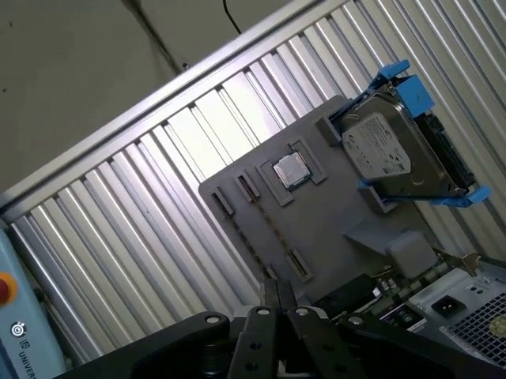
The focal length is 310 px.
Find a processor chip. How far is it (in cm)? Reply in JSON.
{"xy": [290, 169], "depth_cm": 35.7}
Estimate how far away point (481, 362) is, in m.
0.081
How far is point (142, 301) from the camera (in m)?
0.375
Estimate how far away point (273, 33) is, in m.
0.374
